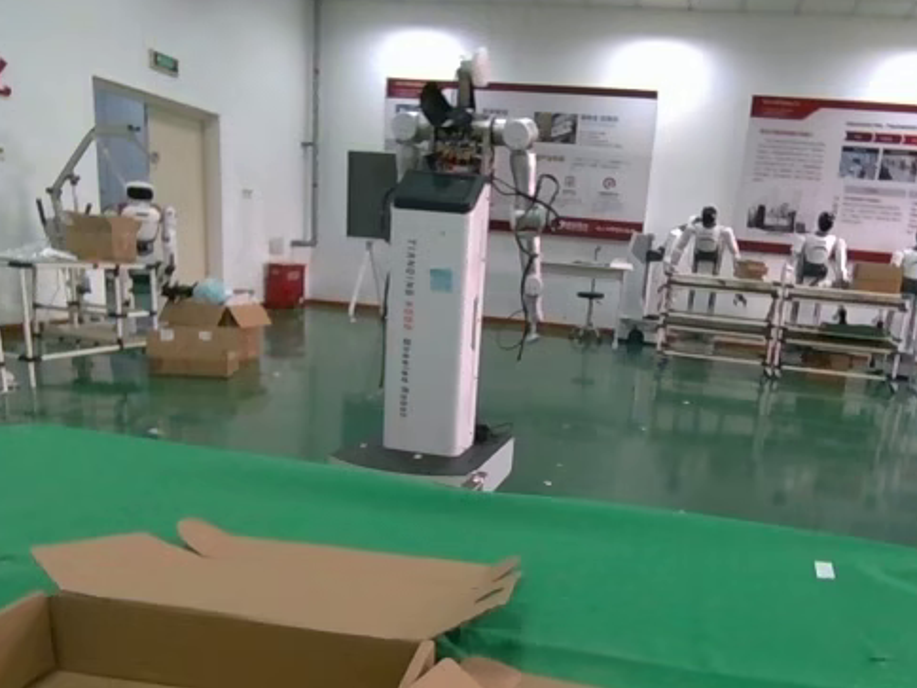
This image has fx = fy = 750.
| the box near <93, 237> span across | 29 centimeters |
